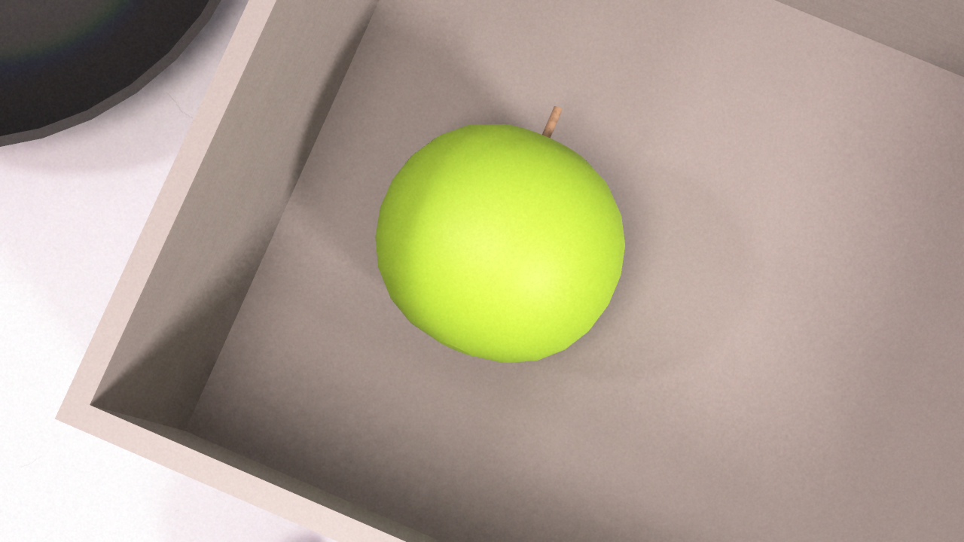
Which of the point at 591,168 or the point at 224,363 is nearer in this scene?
the point at 591,168

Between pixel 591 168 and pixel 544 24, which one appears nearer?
pixel 591 168

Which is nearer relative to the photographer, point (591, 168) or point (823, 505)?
point (591, 168)

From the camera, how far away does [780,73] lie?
1.587 feet

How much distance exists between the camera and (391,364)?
0.470 meters

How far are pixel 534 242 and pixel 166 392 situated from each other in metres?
0.105

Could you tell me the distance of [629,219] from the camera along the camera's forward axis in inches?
18.78

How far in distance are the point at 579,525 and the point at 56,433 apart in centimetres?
15.5

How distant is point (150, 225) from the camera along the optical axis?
0.357 m

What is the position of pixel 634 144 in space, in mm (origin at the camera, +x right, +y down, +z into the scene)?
(46, -38, 480)

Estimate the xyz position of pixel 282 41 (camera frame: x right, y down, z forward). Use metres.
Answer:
(-0.048, -0.055, 0.387)

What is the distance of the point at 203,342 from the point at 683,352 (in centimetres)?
13.9

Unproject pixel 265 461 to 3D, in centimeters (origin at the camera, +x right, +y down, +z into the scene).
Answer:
(-6.3, 5.5, 46.6)

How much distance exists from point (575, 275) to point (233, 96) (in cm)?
10.4

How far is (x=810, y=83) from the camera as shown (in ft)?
1.586

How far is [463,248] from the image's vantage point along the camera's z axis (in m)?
0.409

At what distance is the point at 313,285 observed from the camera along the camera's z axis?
1.554 feet

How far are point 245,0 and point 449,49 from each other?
6.5 centimetres

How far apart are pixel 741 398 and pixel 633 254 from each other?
0.173 feet

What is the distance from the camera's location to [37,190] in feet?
1.577

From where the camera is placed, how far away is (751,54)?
48.5 cm
